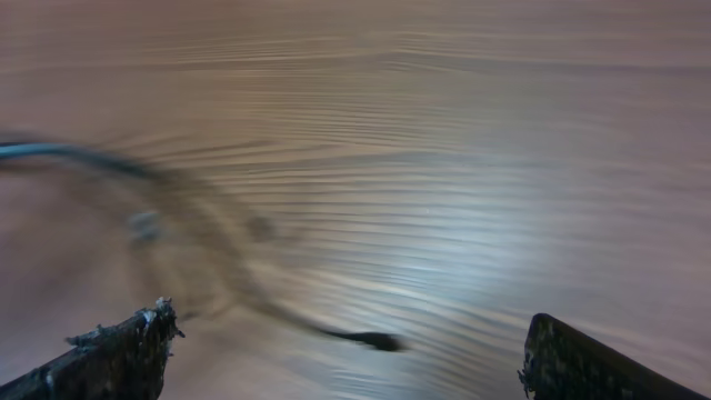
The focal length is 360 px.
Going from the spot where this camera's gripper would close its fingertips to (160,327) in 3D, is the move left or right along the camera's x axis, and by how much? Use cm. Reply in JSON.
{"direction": "left", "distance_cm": 4.7}

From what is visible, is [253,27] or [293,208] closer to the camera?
[293,208]

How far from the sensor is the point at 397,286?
0.979ft

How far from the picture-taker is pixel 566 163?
0.932 ft

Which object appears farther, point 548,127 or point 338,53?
point 338,53

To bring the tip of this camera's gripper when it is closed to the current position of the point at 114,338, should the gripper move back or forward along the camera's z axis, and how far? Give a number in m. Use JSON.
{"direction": "back", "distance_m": 0.022}

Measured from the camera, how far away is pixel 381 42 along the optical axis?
360mm

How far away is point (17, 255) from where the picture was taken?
1.427ft

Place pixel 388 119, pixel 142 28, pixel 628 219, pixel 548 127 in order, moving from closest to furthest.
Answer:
pixel 628 219 → pixel 548 127 → pixel 388 119 → pixel 142 28

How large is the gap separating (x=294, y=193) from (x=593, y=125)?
0.261 m

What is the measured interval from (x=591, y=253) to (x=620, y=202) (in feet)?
0.146

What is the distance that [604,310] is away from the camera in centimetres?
25.4

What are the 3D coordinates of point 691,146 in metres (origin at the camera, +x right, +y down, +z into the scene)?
(0.249, -0.038, 0.262)

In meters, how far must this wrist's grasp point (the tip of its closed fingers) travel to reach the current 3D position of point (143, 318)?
0.050

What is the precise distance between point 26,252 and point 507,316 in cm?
53.7

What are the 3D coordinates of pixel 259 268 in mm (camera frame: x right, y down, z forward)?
(-87, 66, 338)

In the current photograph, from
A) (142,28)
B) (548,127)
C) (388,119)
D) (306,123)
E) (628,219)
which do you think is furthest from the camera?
(142,28)

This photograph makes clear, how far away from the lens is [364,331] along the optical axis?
0.975 ft

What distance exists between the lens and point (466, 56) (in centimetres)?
33.0

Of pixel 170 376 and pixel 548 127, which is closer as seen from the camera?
pixel 548 127

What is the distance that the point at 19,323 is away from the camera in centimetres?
40.7

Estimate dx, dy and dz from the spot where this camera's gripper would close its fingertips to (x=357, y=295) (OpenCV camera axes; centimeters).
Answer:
(0.4, 4.7, 21.2)

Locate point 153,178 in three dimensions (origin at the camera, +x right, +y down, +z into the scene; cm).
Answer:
(-22.3, -2.2, 40.2)

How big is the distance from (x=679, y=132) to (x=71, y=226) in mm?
602

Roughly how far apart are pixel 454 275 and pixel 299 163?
6.95 inches

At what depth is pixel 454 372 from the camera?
0.271 metres

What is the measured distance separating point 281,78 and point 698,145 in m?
0.362
